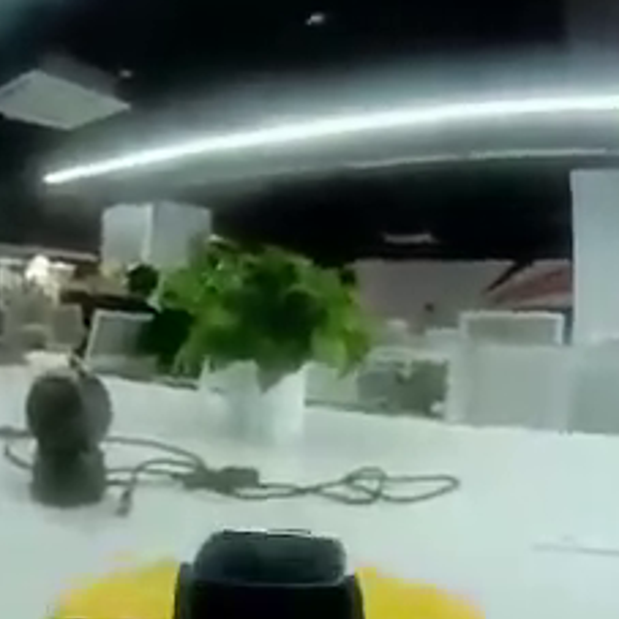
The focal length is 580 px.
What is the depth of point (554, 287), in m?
4.47
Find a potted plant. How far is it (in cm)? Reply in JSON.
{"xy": [263, 317], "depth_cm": 87.1}
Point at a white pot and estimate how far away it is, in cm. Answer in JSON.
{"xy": [257, 415], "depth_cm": 92.2}
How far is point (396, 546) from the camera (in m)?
0.47
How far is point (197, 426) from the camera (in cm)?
98.4
